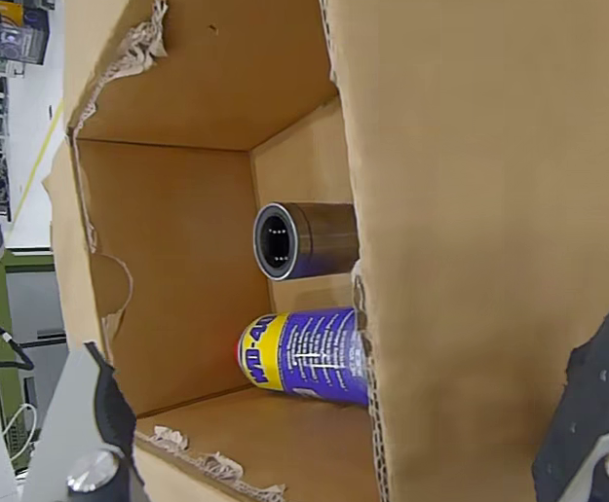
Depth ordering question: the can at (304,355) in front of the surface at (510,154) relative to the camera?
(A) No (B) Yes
A
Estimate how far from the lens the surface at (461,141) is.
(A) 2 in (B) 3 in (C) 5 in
C
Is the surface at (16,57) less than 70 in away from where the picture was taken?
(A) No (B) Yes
A
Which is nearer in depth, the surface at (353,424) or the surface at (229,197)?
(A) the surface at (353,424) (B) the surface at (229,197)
A
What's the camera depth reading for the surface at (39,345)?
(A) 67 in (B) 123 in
A
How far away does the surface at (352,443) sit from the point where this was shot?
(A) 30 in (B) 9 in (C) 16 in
B
